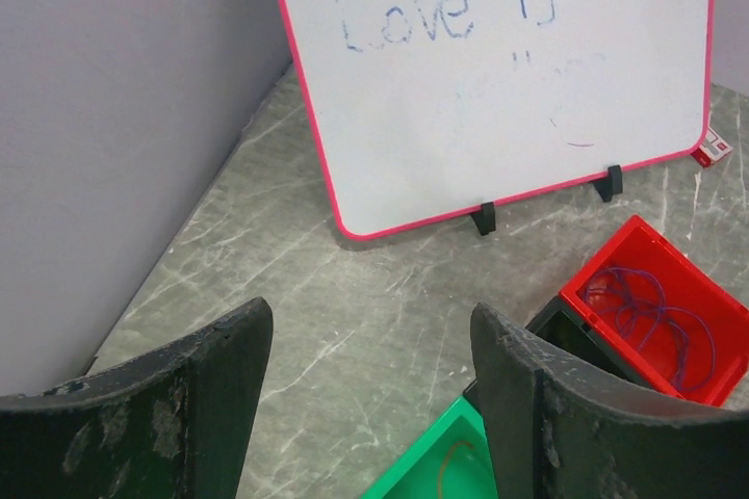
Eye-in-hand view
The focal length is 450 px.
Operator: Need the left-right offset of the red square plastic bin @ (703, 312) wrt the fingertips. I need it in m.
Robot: 0.302 to the right
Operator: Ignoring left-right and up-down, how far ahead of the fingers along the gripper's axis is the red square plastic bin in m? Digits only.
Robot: 0.143
